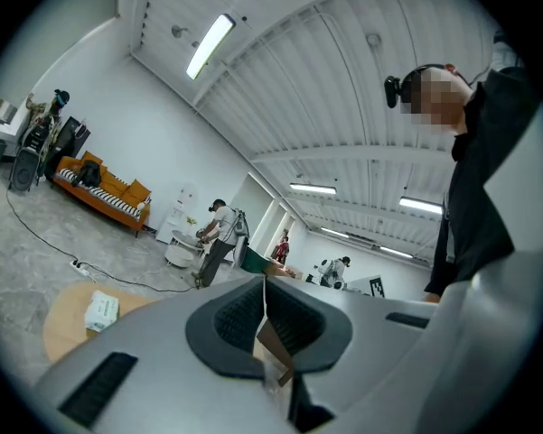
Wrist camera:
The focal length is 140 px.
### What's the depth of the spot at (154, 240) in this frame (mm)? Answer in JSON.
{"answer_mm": 2077}

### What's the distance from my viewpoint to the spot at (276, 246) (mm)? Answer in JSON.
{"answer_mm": 5602}

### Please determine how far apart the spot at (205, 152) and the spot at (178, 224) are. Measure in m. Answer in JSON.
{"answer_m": 1.725}

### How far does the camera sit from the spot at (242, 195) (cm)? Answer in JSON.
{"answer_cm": 389.4}

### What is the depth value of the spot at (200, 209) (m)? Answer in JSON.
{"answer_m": 2.985}

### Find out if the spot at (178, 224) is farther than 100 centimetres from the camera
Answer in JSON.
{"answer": true}

